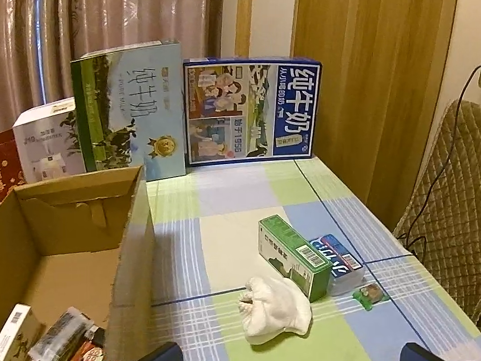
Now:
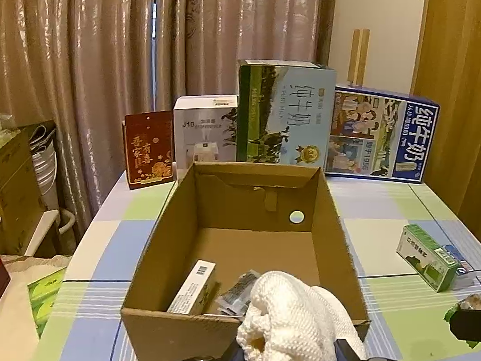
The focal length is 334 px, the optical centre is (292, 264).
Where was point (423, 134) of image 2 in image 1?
[305, 100]
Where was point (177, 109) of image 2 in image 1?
[16, 126]
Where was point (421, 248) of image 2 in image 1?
[280, 248]
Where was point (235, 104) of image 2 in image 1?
[73, 107]
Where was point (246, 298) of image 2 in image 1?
[57, 346]
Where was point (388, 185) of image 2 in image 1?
[268, 166]
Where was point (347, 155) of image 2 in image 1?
[213, 139]
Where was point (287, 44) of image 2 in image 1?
[177, 28]
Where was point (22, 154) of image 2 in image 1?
out of view
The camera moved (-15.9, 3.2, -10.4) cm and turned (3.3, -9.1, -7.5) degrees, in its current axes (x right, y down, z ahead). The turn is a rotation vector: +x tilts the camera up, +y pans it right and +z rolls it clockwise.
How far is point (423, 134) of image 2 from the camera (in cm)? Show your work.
In image 1: (305, 100)
Lens distortion: too large to triangulate
Estimated depth ~ 74.9 cm
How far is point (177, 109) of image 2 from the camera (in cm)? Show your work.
In image 1: (16, 126)
Lens distortion: too large to triangulate
Estimated depth ~ 59.5 cm
